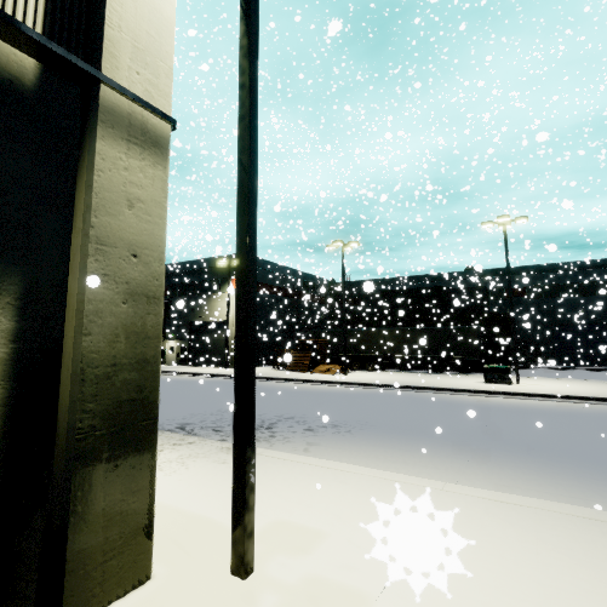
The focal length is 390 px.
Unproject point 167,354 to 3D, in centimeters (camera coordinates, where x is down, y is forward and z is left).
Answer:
(538, 4072, 1474)

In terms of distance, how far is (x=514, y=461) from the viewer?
9334 millimetres

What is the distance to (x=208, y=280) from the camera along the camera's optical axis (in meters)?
38.8

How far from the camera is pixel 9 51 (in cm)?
300

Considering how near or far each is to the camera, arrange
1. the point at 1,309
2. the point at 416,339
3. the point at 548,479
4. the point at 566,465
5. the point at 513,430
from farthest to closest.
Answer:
the point at 416,339
the point at 513,430
the point at 566,465
the point at 548,479
the point at 1,309

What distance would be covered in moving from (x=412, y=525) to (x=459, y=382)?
26305 mm

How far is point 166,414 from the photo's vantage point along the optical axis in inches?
548

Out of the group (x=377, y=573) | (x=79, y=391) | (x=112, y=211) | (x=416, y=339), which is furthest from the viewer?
(x=416, y=339)

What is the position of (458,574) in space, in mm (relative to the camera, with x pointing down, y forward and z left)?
(2744, 4237, -1543)

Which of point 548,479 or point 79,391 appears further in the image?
point 548,479

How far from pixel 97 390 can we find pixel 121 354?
1.30ft

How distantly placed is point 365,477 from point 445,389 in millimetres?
15836

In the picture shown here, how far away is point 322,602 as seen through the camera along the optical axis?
367 centimetres

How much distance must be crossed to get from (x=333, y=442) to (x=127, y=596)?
740 centimetres

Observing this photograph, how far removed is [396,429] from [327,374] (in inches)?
665

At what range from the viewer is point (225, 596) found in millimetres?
3675

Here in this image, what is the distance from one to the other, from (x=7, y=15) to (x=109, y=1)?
1236mm

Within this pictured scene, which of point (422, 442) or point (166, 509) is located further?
point (422, 442)

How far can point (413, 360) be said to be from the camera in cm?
3224

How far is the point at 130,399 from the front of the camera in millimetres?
3707

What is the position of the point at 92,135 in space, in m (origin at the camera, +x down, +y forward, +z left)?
(-1.61, 3.46, 2.02)

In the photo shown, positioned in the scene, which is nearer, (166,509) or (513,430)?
(166,509)

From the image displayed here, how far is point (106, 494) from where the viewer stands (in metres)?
3.45
